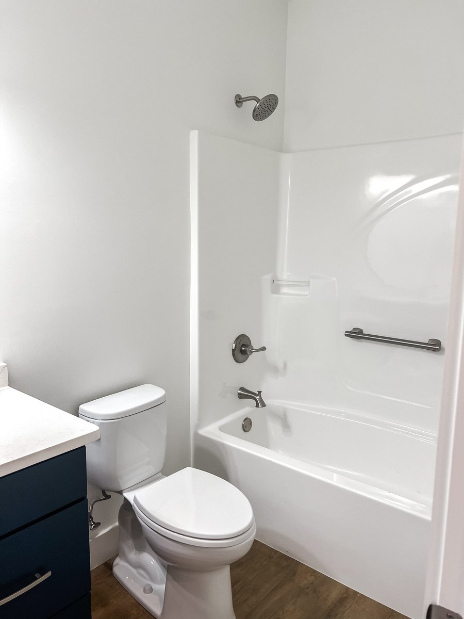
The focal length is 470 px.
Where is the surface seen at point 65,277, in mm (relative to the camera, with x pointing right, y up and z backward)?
(-603, 115, -1684)

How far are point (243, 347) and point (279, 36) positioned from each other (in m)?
1.72

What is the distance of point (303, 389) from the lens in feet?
8.72

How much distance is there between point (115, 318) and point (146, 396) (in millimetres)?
340

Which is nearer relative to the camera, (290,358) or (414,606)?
(414,606)

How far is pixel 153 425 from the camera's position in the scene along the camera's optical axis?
1.82 m

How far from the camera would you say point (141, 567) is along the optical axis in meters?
1.85

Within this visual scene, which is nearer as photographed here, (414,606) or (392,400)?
(414,606)

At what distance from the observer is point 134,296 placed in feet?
6.41

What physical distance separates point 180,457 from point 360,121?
6.32 ft

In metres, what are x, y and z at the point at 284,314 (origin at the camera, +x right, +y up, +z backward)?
(0.30, -0.03, -2.69)

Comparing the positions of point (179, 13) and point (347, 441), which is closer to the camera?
point (179, 13)

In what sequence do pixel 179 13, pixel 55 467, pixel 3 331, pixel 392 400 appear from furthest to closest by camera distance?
1. pixel 392 400
2. pixel 179 13
3. pixel 3 331
4. pixel 55 467

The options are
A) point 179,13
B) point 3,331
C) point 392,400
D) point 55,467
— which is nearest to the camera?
point 55,467

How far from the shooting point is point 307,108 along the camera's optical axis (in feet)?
8.50

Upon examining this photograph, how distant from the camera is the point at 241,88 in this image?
2.35 m

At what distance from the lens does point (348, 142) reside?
246cm

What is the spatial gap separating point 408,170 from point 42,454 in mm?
2008

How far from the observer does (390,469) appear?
2303mm

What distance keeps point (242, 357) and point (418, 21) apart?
182 cm

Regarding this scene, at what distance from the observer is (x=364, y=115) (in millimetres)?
2389

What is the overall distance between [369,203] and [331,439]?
1.25 m

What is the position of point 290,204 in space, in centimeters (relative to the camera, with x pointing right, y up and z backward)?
(33, 60, -266)
